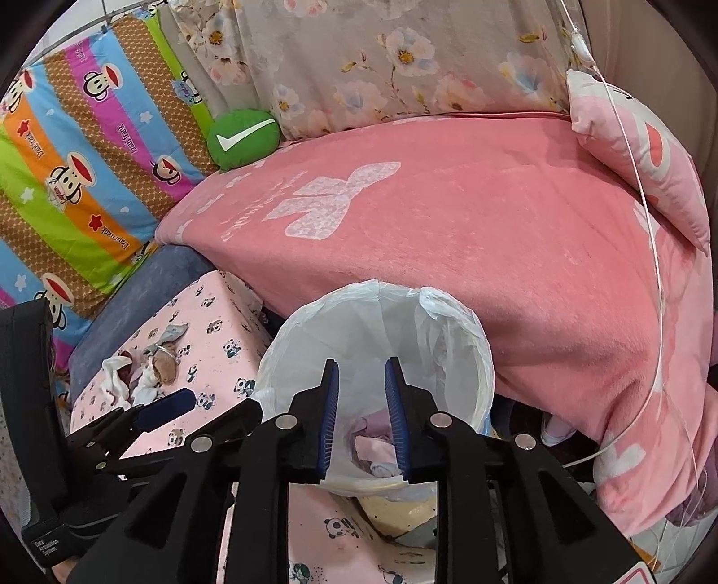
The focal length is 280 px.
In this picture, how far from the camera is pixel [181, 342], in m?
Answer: About 0.43 m
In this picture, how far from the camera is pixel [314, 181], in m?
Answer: About 0.60 m
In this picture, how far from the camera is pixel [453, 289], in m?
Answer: About 0.29 m
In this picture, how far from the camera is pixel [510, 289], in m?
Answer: About 0.25 m
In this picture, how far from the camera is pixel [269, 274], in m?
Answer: About 0.50 m
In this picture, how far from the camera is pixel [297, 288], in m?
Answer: About 0.47 m
